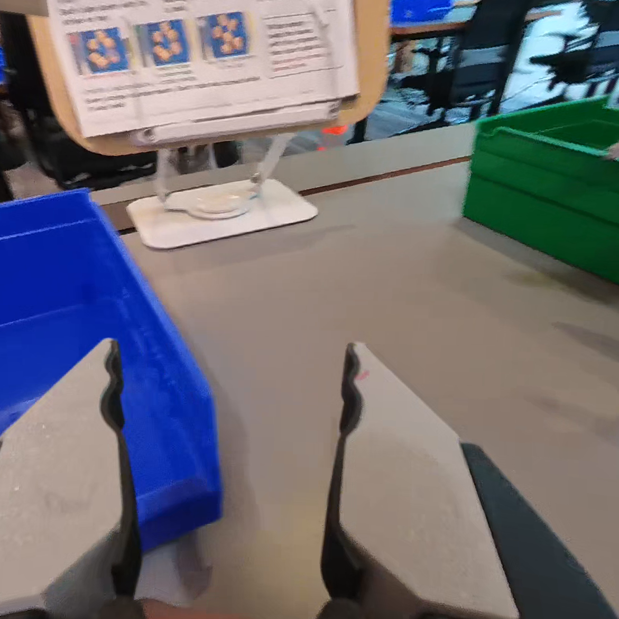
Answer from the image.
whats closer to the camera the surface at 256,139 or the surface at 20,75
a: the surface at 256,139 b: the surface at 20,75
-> b
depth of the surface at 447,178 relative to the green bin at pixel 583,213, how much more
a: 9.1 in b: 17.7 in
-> a
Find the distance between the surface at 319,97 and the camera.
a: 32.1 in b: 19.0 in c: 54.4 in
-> b
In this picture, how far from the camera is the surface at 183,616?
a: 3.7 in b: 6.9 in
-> b
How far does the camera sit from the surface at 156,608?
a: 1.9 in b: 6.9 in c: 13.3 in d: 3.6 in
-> b
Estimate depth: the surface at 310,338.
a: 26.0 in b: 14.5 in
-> b
